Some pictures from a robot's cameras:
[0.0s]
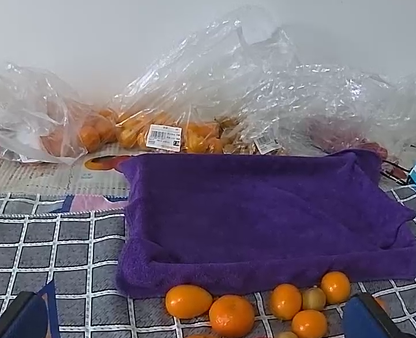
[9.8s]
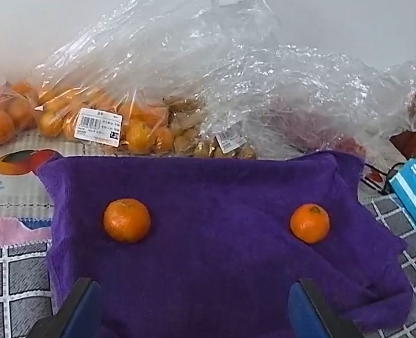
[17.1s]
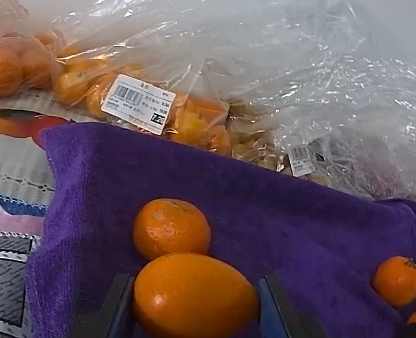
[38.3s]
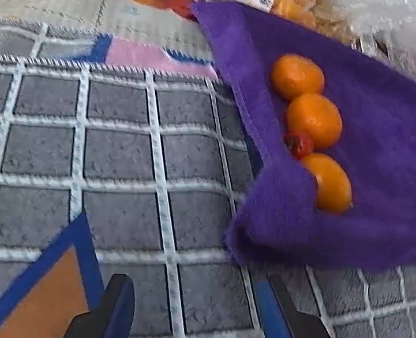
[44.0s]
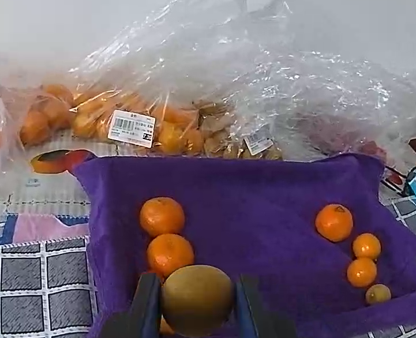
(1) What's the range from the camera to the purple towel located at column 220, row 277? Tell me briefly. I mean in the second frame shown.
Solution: Maybe 12.4 in.
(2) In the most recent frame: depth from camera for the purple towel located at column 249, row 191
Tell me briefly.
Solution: Roughly 16.3 in.
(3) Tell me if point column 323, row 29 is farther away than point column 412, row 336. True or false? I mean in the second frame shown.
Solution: true
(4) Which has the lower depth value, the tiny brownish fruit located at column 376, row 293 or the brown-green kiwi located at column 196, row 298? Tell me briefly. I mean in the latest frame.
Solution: Going with the brown-green kiwi.
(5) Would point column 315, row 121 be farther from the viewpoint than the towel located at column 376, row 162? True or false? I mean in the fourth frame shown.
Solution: false
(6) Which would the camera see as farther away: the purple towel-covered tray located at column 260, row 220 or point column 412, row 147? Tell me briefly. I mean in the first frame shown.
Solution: Point column 412, row 147 sits farther back.
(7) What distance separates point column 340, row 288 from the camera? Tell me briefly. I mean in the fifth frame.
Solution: The camera is 13.2 in from point column 340, row 288.
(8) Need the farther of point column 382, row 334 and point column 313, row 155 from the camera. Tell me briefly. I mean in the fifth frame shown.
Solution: Point column 313, row 155, I'd say.
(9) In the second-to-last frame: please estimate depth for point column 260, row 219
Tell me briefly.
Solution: It's 6.4 in away.
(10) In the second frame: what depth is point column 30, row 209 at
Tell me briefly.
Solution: Depth: 12.4 in.
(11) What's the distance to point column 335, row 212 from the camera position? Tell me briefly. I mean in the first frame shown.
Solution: Approximately 18.5 in.
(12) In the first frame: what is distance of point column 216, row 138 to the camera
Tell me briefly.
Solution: Approximately 22.3 in.
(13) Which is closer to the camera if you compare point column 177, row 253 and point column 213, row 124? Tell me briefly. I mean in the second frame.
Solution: Point column 177, row 253.
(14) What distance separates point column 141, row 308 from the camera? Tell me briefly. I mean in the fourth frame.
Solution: It's 5.5 in away.
